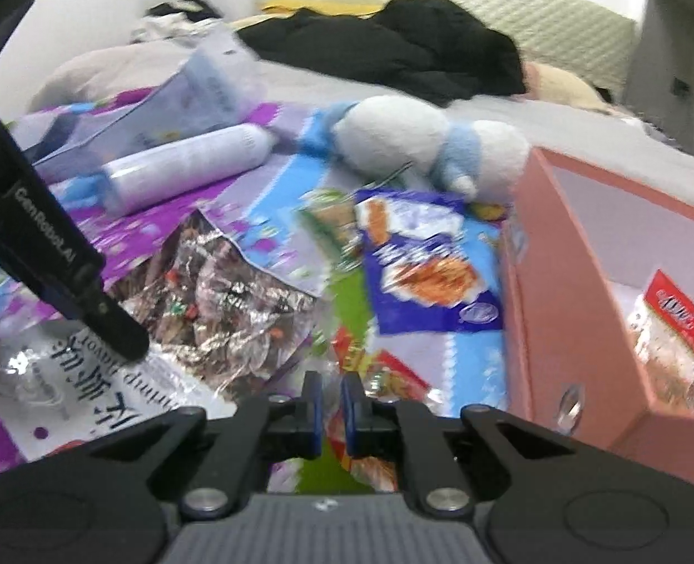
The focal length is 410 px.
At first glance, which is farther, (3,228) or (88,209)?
(88,209)

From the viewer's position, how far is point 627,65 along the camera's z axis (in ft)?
4.891

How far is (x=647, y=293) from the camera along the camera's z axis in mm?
249

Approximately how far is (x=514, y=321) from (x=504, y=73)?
755 mm

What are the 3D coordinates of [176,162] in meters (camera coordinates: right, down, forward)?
(-0.177, -0.126, 0.395)

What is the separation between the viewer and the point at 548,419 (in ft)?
0.615

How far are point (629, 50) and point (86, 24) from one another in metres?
2.416

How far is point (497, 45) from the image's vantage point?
0.763m

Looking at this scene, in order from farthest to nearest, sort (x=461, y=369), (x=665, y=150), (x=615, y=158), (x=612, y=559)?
(x=665, y=150), (x=615, y=158), (x=461, y=369), (x=612, y=559)

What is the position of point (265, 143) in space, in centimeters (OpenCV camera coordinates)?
(-10.0, -17.3, 48.7)

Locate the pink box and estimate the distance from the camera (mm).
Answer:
(571, 282), 204 mm

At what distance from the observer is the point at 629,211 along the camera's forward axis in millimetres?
351

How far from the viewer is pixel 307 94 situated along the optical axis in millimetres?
603

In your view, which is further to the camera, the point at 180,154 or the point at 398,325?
the point at 180,154

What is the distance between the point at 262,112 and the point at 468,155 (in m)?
0.283

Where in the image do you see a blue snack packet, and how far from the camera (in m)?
(421,271), 0.335 m

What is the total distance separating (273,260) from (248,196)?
0.112 metres

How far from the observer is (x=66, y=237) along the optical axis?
106mm

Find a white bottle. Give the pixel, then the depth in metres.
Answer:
[188,166], 0.405 metres

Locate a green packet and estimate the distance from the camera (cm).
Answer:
[327,221], 38.9 cm

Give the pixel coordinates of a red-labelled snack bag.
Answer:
[683,338]

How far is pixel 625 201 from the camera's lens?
34.7cm

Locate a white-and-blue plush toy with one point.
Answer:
(421, 132)
